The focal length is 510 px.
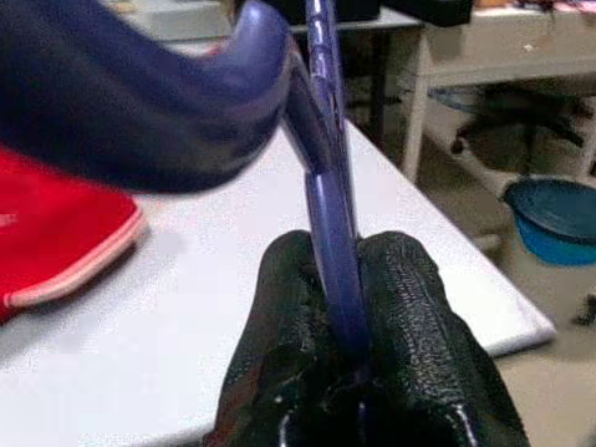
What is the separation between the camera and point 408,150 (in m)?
1.05

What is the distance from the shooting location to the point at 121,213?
344mm

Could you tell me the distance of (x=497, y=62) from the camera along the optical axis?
98.5 cm

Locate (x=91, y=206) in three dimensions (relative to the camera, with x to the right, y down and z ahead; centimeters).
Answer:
(-13.4, -1.1, 33.4)

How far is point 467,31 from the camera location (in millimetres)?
935

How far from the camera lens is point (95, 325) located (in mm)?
289

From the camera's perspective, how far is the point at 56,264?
306 mm

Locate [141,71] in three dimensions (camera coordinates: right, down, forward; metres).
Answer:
(-0.015, -0.015, 0.049)

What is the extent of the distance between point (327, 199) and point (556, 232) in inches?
40.93

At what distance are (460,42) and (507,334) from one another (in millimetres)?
796

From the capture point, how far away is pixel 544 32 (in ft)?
3.19

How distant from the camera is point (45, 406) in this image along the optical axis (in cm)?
24.8

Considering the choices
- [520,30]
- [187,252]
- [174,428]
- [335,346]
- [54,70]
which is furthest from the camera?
[520,30]

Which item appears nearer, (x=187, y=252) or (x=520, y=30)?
(x=187, y=252)

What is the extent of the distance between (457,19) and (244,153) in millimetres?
917

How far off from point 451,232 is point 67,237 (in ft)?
0.86

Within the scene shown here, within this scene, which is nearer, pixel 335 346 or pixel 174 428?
pixel 335 346
